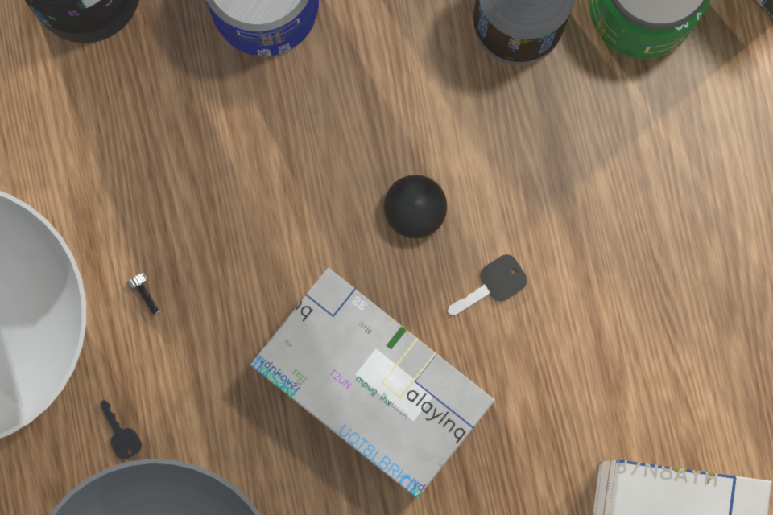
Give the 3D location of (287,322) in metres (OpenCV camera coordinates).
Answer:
(-0.064, 0.042, 1.741)

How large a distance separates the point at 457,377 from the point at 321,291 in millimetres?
104

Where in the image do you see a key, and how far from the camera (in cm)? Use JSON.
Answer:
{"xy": [495, 283], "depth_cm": 181.0}

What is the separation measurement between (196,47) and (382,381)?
0.272 m

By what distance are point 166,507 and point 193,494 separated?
0.077 feet

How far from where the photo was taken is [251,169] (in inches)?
71.65

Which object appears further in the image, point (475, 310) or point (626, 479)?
point (475, 310)

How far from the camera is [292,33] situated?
1768mm

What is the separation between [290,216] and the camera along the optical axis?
181.7 cm

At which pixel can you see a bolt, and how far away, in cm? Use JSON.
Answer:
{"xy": [143, 292], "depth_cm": 180.3}

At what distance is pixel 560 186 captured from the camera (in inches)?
71.62

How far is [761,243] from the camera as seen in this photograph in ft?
5.958

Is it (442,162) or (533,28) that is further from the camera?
(442,162)

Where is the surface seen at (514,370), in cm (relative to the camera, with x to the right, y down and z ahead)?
(8.7, 7.6, 180.9)

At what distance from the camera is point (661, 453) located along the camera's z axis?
1.804m

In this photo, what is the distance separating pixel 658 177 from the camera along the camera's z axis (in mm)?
1820

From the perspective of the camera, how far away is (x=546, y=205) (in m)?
1.818

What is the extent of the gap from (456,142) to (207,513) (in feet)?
0.990
